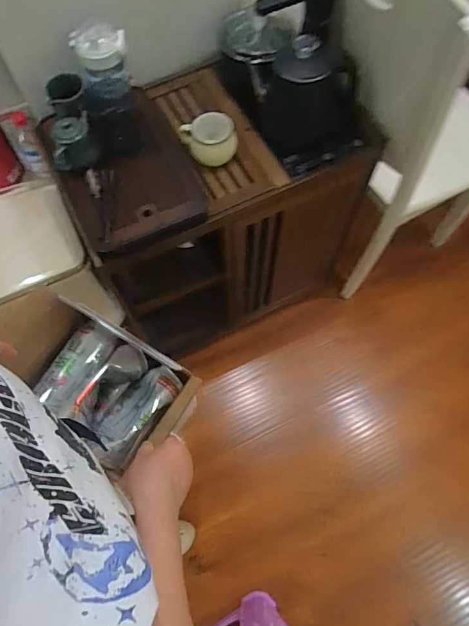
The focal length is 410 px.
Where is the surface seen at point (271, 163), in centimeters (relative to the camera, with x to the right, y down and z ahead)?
(7.8, -30.8, 89.6)

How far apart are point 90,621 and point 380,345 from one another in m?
1.34

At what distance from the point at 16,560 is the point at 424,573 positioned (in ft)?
4.17

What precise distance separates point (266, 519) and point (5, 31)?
1342 millimetres

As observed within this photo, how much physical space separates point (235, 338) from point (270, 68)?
809 mm

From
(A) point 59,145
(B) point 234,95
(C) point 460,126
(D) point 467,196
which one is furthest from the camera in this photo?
(D) point 467,196

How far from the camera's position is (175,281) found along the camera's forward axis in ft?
3.38

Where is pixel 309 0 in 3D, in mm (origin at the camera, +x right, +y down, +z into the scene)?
(143, -587, 841)

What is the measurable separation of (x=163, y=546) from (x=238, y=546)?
0.92m

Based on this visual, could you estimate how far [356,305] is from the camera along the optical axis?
57.26 inches

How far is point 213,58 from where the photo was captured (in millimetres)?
996

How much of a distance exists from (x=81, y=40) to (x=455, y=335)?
1390 millimetres

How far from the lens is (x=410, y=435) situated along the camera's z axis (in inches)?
51.94

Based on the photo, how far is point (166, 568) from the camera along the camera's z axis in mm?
355

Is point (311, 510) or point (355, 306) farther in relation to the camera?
point (355, 306)

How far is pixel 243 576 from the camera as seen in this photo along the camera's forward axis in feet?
3.67

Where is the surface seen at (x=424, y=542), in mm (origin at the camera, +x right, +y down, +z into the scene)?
(558, 675, 1160)

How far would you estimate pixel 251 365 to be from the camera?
4.606 feet

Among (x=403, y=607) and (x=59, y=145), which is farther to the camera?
(x=403, y=607)

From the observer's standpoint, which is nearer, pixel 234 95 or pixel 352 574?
pixel 234 95

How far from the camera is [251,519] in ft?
3.90

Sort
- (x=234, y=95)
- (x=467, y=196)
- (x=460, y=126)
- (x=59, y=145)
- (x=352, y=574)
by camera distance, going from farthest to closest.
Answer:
(x=467, y=196) > (x=460, y=126) > (x=352, y=574) > (x=234, y=95) > (x=59, y=145)

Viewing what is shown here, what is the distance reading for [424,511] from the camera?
121.0 cm
